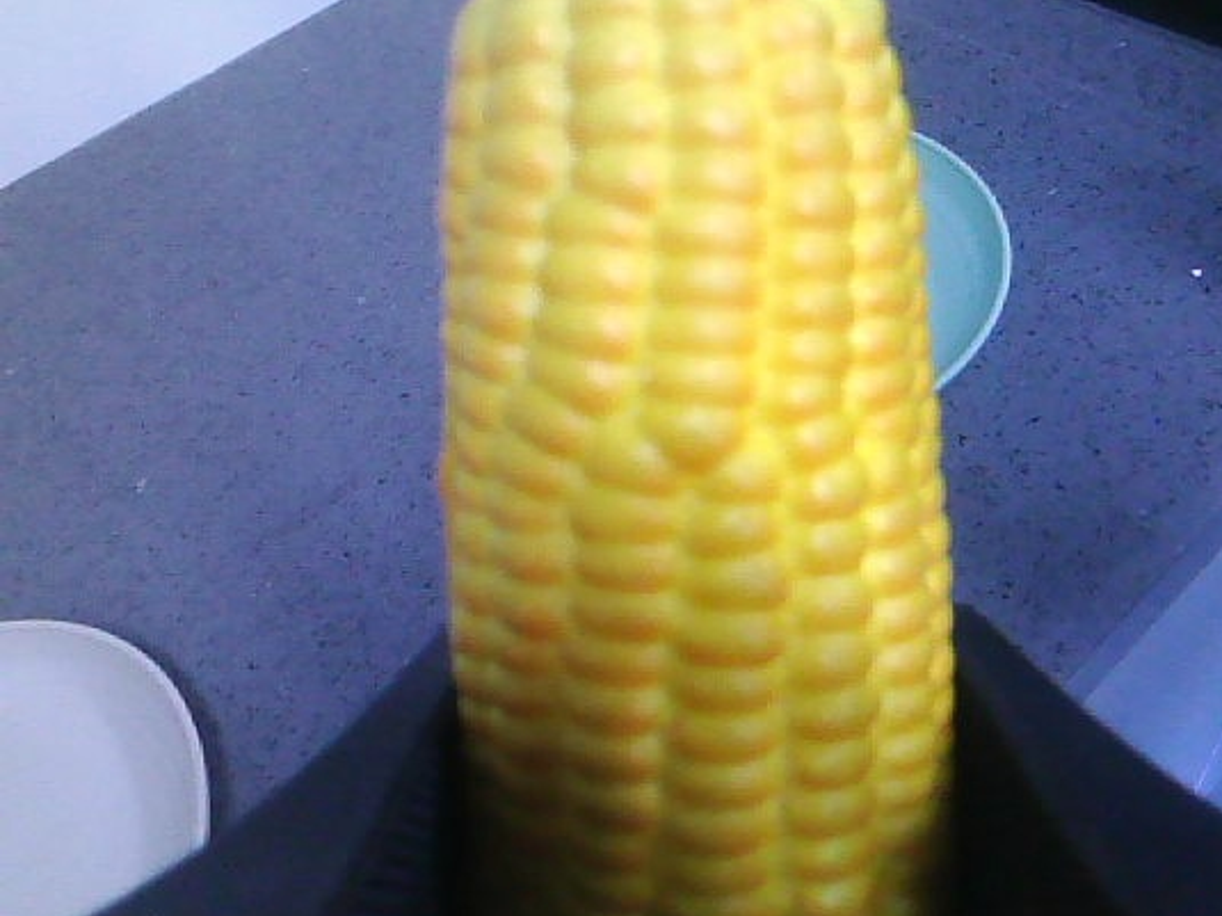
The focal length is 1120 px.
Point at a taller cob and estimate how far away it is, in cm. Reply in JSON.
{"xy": [693, 487], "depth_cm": 8.6}
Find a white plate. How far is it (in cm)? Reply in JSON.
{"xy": [103, 777], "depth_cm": 39.6}
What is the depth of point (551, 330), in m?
0.088
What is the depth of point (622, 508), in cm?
8.7
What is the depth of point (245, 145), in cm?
64.6
